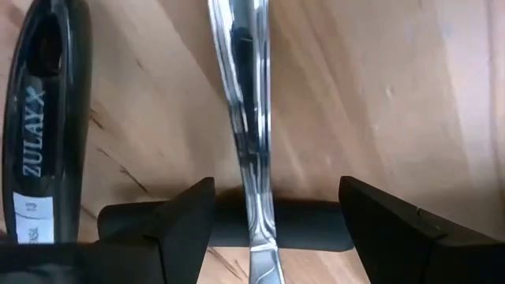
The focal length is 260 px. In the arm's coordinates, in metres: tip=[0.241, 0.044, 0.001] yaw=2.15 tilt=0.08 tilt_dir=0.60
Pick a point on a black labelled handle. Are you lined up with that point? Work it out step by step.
Black labelled handle: at (43, 102)
Spot straight below the gripper: (280, 175)
Gap right in the picture ≈ -0.084 m
Gap up in the picture ≈ 0.038 m
Picture right, in the arm's axes = (cos(yaw), sin(yaw)) = (cos(2.15), sin(2.15)) = (-0.547, 0.837)
Picture up, in the arm's axes = (-sin(yaw), cos(yaw)) = (-0.837, -0.547)
Move = gap right × picture right + gap up × picture up = -0.084 × (-0.547, 0.837) + 0.038 × (-0.837, -0.547) = (0.014, -0.091) m
New position = tip + move = (0.241, 0.044) + (0.014, -0.091) = (0.255, -0.047) m
Distance to move = √(0.014² + (-0.091)²) = 0.092 m
Lined up (within 0.02 m)? 0.092 ≥ 0.02, so no
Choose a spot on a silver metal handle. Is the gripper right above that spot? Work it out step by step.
Silver metal handle: at (245, 102)
Spot straight below the gripper: (280, 175)
Gap right in the picture ≈ -0.015 m
Gap up in the picture ≈ 0.037 m
Picture right, in the arm's axes = (cos(yaw), sin(yaw)) = (cos(2.15), sin(2.15)) = (-0.547, 0.837)
Picture up, in the arm's axes = (-sin(yaw), cos(yaw)) = (-0.837, -0.547)
Move = gap right × picture right + gap up × picture up = -0.015 × (-0.547, 0.837) + 0.037 × (-0.837, -0.547) = (-0.023, -0.033) m
New position = tip + move = (0.241, 0.044) + (-0.023, -0.033) = (0.218, 0.011) m
Distance to move = √((-0.023)² + (-0.033)²) = 0.040 m
Lined up (within 0.02 m)? 0.040 ≥ 0.02, so no
